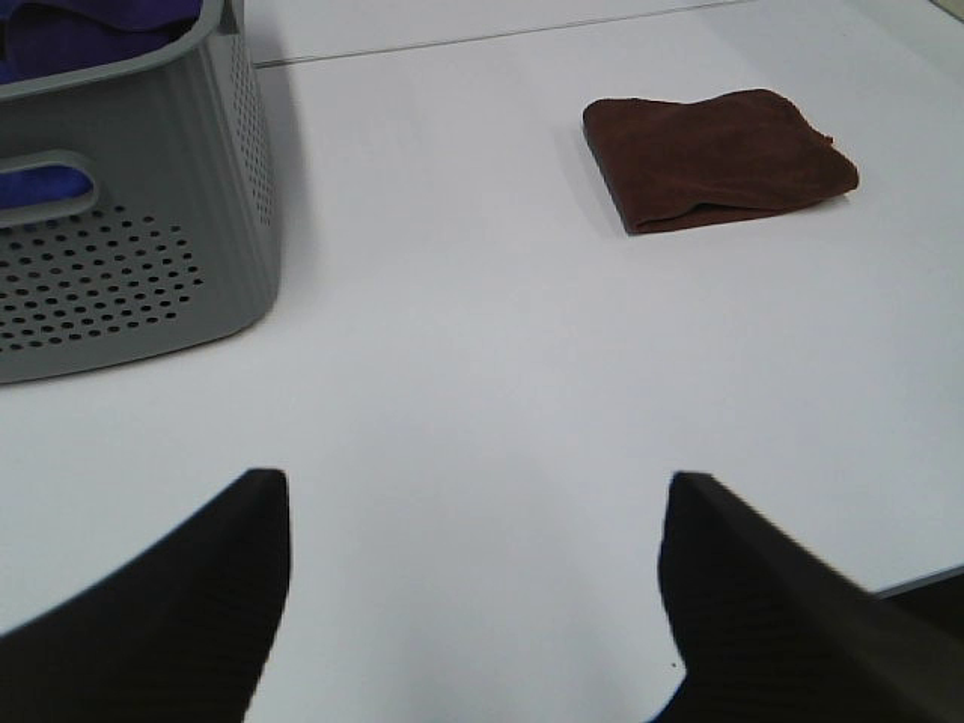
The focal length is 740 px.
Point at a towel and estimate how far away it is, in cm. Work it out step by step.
Location: (716, 155)
Opposite edges: (600, 168), (835, 148)
Size in pixels = sqrt((835 - 600)**2 + (168 - 148)**2) = 236 px
Physical size ~ 18.0 cm
Depth = focal length * physical size / size in pixels = 740 * 18.0 / 236 = 56.4 cm
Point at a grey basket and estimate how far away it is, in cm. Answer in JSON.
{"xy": [152, 226], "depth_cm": 37.9}
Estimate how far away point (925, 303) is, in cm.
48.9
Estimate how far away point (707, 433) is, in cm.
42.4
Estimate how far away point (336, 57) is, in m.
0.686
